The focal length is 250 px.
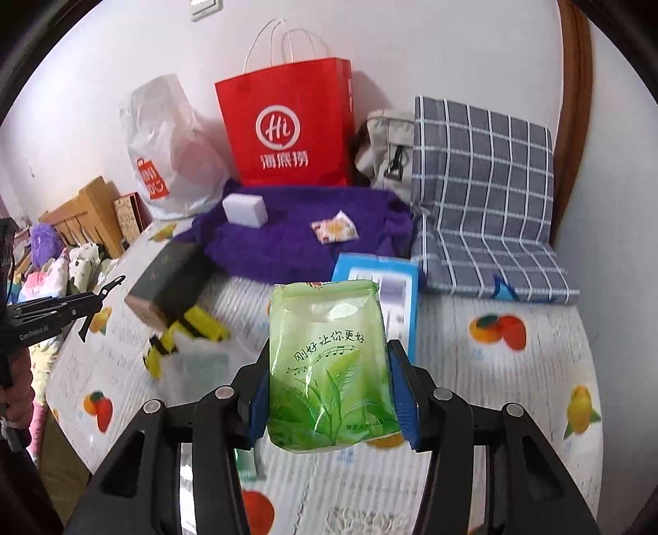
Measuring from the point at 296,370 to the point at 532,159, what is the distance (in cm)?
46.0

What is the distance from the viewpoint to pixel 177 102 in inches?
12.43

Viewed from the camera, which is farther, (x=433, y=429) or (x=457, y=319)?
(x=457, y=319)

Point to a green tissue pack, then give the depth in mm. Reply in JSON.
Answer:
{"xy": [329, 362], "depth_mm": 94}

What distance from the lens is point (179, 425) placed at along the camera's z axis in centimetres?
5.9

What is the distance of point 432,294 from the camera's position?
303mm

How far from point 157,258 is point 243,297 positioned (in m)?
0.15

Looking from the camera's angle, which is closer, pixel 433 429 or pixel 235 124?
pixel 433 429

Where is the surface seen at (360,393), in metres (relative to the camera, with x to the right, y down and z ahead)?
(0.010, 0.043, 0.089)

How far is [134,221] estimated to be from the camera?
713 mm

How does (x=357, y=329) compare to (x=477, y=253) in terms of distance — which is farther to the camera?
(x=477, y=253)

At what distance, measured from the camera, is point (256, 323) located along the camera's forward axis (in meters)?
0.30

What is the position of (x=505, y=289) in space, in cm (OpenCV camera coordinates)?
(21.7, 1.2, 27.0)

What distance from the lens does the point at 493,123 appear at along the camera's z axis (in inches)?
11.14

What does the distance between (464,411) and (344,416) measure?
0.143 feet

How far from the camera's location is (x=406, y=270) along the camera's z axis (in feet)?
0.84

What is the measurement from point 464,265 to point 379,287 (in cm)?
14.2

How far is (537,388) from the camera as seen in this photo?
0.648ft
